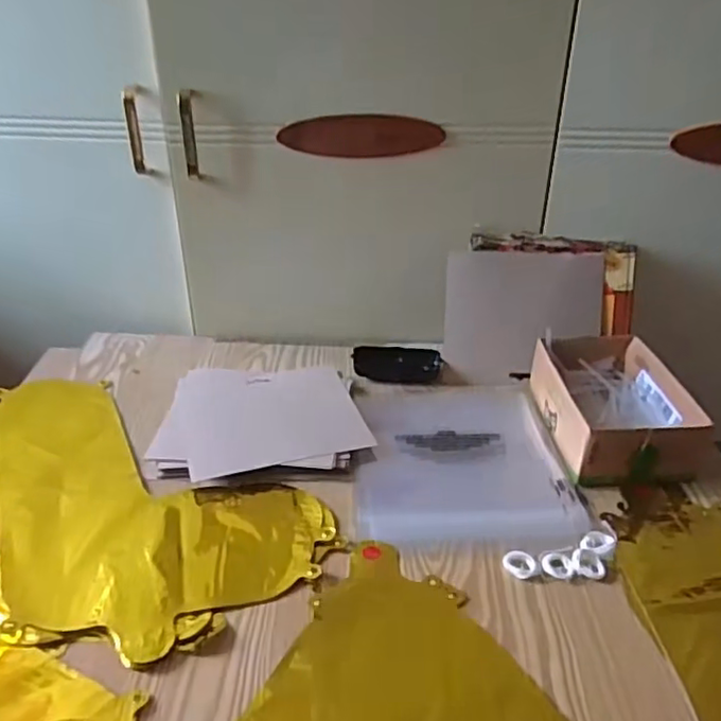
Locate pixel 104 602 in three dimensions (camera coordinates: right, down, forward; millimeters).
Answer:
(-204, 193, 516)

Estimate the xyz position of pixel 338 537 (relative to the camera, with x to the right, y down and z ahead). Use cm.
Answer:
(-2.0, 15.9, 58.1)

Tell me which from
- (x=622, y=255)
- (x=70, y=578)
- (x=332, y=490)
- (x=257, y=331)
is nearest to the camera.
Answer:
(x=70, y=578)

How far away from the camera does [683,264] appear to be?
109.3 centimetres

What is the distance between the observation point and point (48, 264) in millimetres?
1141

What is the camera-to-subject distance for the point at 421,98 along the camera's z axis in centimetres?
81.8

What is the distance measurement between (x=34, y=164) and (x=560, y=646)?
108.1 centimetres

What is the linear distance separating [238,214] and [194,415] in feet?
0.928

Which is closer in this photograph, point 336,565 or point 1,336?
point 336,565

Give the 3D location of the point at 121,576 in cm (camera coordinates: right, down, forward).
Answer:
(-20.0, 18.1, 54.1)

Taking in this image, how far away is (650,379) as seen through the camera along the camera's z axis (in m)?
0.746

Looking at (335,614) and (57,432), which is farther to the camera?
(57,432)

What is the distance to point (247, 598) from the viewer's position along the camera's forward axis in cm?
52.9

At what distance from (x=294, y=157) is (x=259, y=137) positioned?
49mm

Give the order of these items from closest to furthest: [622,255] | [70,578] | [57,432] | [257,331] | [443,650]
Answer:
[443,650] < [70,578] < [57,432] < [622,255] < [257,331]

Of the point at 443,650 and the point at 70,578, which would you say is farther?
the point at 70,578

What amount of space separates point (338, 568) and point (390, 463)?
0.148 metres

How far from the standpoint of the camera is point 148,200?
120.0 centimetres

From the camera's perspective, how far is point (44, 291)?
1144 mm

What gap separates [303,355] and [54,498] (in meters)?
0.355

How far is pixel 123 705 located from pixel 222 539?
16.1 centimetres

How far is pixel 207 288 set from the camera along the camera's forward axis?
879mm

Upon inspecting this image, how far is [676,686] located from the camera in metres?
0.466
